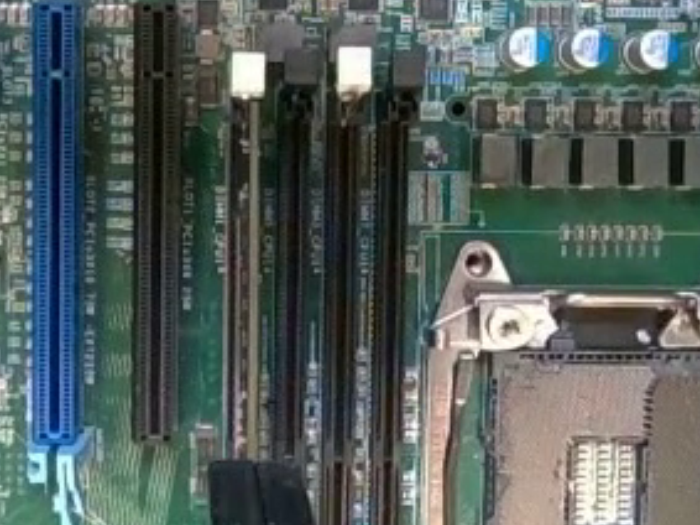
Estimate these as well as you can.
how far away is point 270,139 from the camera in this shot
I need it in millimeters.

202 millimeters

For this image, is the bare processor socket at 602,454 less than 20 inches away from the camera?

yes

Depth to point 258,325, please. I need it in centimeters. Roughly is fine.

20 centimeters

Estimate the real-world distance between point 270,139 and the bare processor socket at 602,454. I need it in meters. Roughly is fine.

0.10 meters

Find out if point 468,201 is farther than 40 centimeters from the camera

no

